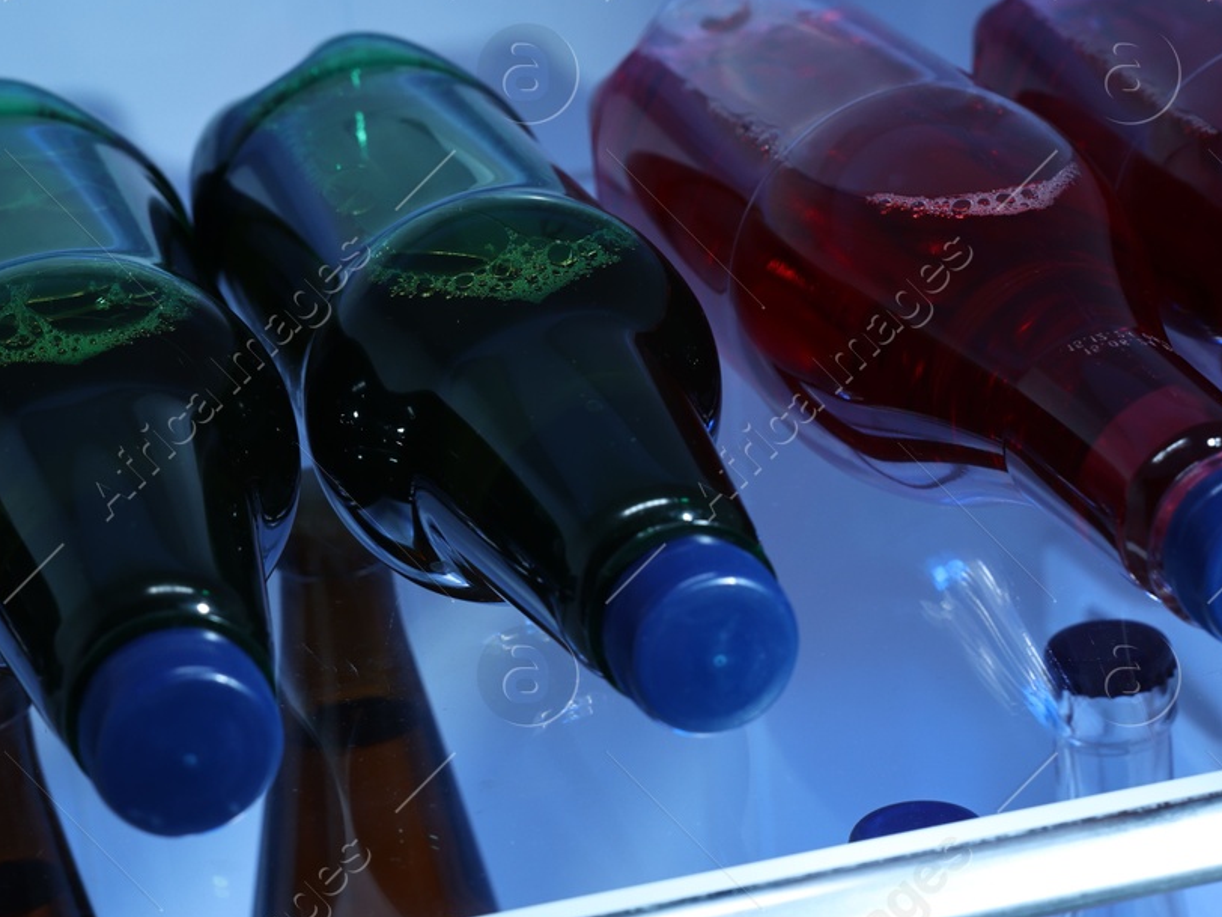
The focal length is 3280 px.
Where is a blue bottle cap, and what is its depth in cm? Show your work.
Location: (178, 732)
Edge pixels: (154, 633), (203, 830)
Size in the image = √((203 − 154)² + (830 − 633)²) = 203 px
Real size ≈ 2.9 cm
Distance = focal length × real size ÷ size in the image = 3280 × 2.9 ÷ 203 = 46.9 cm
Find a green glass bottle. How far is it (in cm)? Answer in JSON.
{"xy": [66, 443], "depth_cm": 53.2}
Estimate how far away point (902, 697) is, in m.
0.62
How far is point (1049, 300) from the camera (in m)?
0.60
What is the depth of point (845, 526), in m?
0.65
